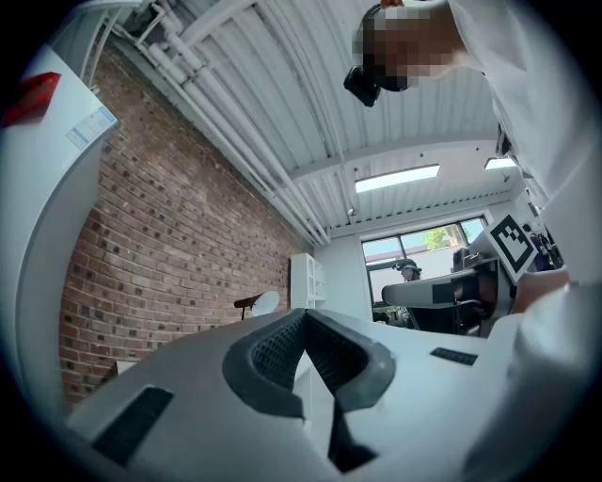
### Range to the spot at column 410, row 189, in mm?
About 2224 millimetres.

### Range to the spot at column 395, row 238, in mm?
About 3066 millimetres.

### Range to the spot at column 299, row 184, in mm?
About 2127 millimetres.

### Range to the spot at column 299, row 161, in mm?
About 1813 millimetres.

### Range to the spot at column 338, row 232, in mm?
About 3307 millimetres.

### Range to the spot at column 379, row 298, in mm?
About 2676 millimetres.

